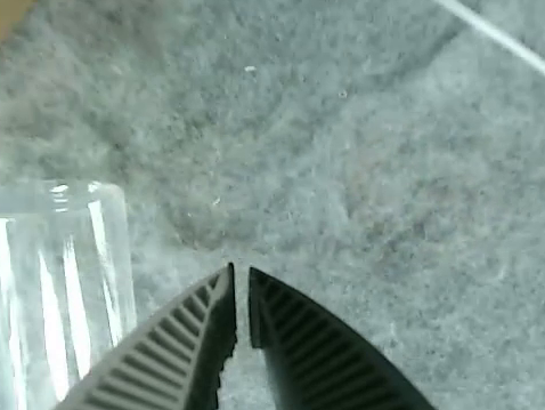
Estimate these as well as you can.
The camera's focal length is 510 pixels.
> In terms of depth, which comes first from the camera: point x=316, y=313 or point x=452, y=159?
point x=316, y=313
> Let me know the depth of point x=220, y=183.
181 mm
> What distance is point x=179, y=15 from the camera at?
173 mm
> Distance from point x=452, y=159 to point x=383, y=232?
33 mm
